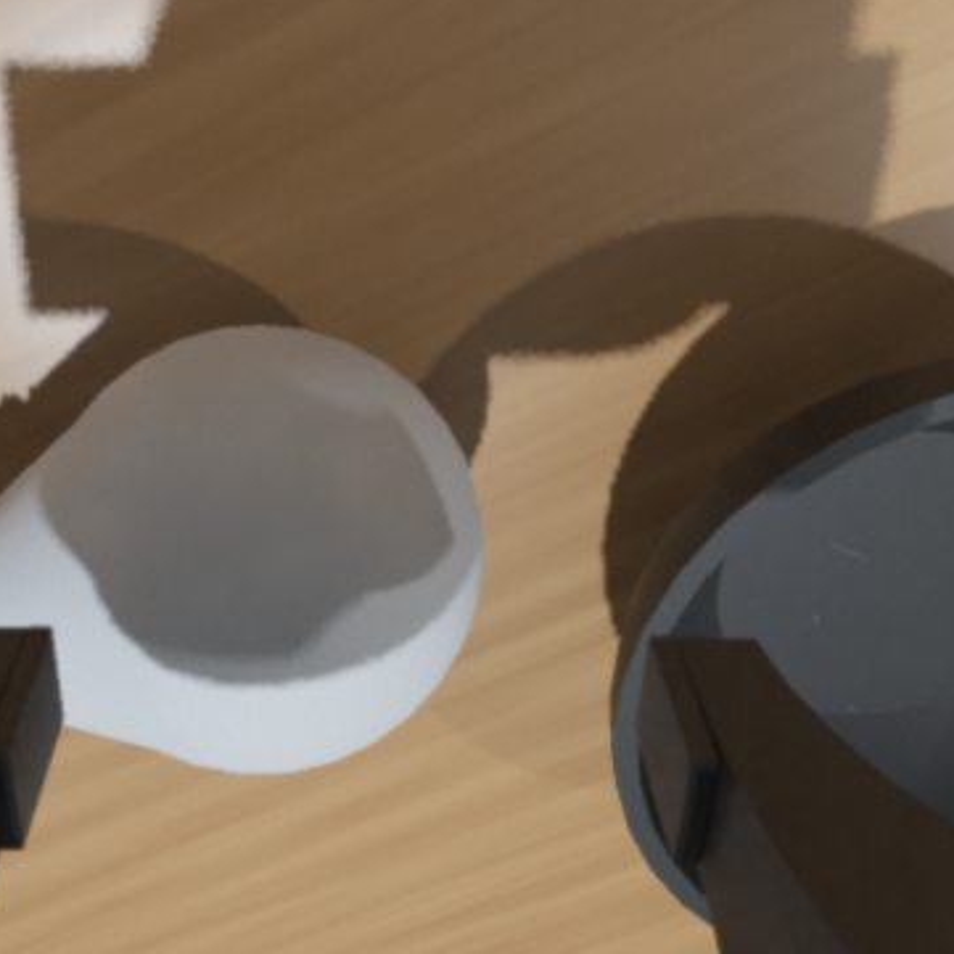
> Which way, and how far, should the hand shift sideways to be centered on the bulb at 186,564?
For the bulb at 186,564: 1.6 cm to the left.
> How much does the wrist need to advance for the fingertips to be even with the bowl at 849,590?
6.1 cm forward.
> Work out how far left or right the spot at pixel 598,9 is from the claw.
It's 2.8 cm to the right.
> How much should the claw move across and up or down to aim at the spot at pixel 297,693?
Adjust 0.5 cm to the left and 1.1 cm down.
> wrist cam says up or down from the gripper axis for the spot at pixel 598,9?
Up, as the camera sees it.
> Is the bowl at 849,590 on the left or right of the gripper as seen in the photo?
Hmm, right.
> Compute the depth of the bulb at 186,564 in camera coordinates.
Roughly 12.2 cm.
